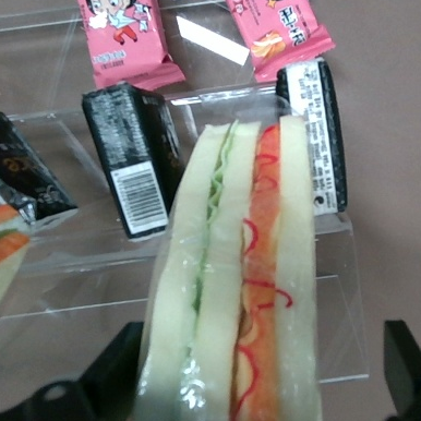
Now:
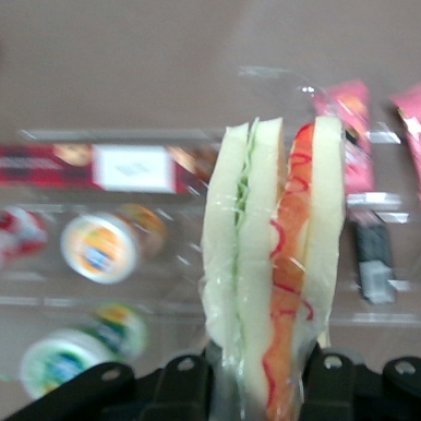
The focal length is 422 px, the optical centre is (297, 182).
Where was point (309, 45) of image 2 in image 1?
out of view
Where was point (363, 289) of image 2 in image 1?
[124, 215]
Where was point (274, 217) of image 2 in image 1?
moved
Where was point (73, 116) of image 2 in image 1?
out of view
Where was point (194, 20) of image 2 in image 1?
out of view
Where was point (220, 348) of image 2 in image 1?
on the gripper
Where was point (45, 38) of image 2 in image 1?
out of view
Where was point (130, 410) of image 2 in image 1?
on the gripper
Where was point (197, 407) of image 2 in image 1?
on the gripper
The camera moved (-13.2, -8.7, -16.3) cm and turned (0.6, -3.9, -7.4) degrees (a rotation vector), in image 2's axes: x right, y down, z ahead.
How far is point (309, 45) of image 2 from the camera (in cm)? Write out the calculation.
Same point in image 1: out of view, so can't triangulate
Estimated depth ~ 50.3 cm
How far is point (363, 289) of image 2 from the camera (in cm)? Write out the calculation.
Same point in image 1: (124, 215)
Lens distortion: small
Corrected for the turn = (124, 215) rotated by (-0.6, 3.9, 7.4) degrees = (154, 198)
Disparity in x = 154 - 363 = -209 px
Pixels from centre = 154 - 297 = -143 px
Depth = (focal length * move right - pixels from centre * move ahead) / disparity = (422 * (-13.2) - (-143) * (-16.3)) / (-209) = (-5570.4 - 2330.9) / (-209) = -7901.3 / (-209) = 37.8 cm
